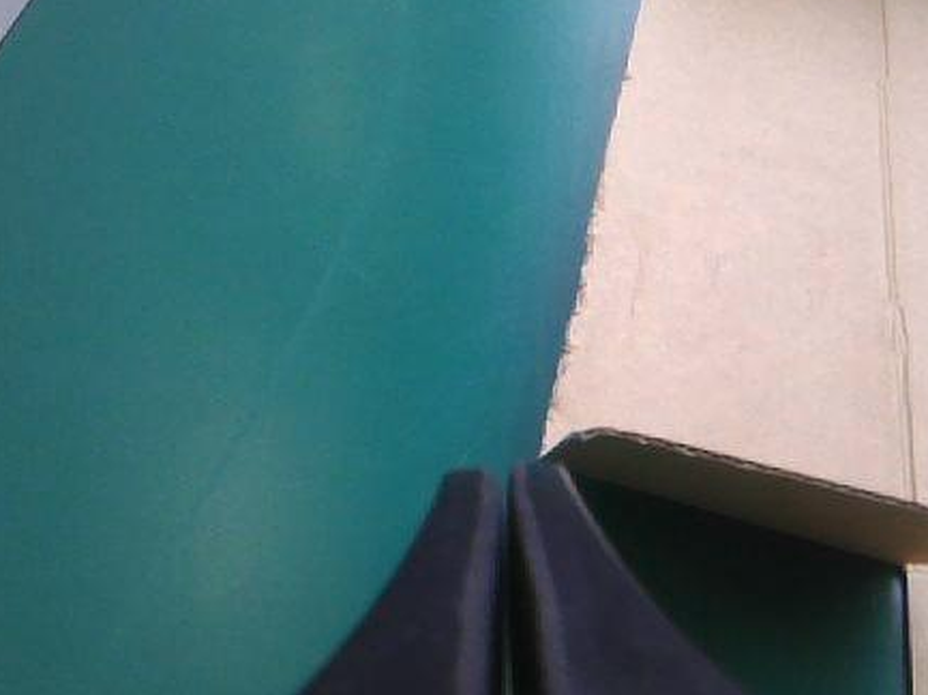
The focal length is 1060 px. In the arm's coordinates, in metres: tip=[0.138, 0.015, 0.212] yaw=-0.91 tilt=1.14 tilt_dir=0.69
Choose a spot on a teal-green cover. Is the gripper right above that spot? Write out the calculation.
Teal-green cover: at (247, 344)
Where the gripper would land: below the image
Gap right in the image: about -0.093 m
Gap up in the image: about 0.171 m
Image right, in the arm's axes = (cos(yaw), sin(yaw)) = (cos(-0.91), sin(-0.91)) = (0.614, -0.790)
Image up, in the arm's axes = (-sin(yaw), cos(yaw)) = (0.790, 0.614)
Move = gap right * image right + gap up * image up = -0.093 * (0.614, -0.790) + 0.171 * (0.790, 0.614) = (0.078, 0.178) m
New position = tip + move = (0.138, 0.015) + (0.078, 0.178) = (0.216, 0.193) m
Distance to move = sqrt(0.078^2 + 0.178^2) = 0.194 m
Lined up (within 0.02 m)? 0.194 >= 0.02, so no
